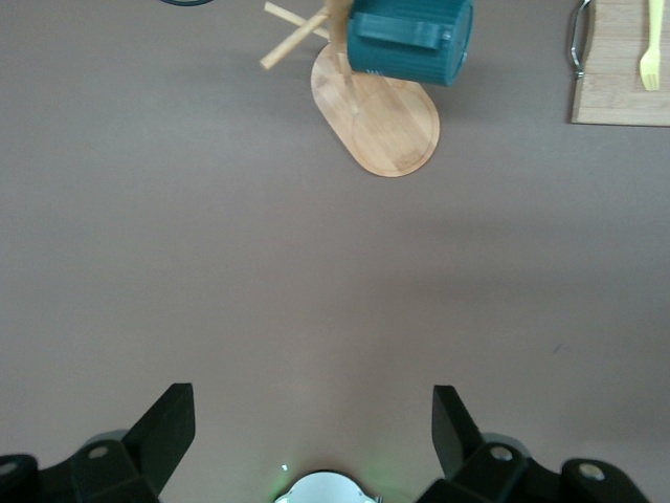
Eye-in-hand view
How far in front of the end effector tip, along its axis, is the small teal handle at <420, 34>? 0.187 m
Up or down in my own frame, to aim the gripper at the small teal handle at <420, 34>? up
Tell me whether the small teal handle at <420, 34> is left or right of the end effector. right
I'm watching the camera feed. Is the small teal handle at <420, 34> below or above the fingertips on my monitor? above
